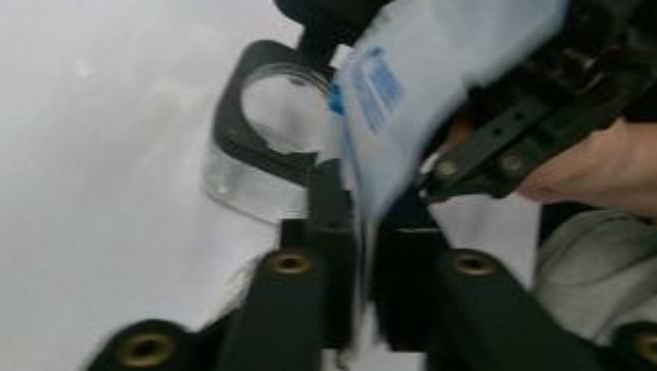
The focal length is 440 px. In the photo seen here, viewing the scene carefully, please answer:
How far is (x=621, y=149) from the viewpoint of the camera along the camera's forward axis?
0.23 m

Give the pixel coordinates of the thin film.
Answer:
[445, 61]

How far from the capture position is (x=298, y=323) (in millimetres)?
60

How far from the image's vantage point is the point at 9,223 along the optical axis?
9.20 inches

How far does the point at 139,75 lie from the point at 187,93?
0.114 ft

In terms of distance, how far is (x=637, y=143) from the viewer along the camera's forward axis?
9.76 inches

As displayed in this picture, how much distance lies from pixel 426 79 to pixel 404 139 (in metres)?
0.01

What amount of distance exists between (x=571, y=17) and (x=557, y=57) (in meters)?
0.02

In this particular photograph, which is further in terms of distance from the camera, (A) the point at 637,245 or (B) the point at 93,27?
(A) the point at 637,245

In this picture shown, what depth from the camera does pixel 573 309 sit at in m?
0.33

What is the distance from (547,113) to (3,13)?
13.14 inches

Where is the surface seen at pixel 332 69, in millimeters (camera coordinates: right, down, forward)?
(2, -67, 253)

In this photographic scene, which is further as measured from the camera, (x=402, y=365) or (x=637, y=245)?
(x=637, y=245)

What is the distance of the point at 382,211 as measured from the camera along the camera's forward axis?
90 millimetres

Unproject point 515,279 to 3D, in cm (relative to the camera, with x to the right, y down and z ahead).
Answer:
(2.9, 1.5, 6.9)

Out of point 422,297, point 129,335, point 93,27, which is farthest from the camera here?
point 93,27

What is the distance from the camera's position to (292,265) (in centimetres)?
7.6

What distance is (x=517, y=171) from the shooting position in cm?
15.4
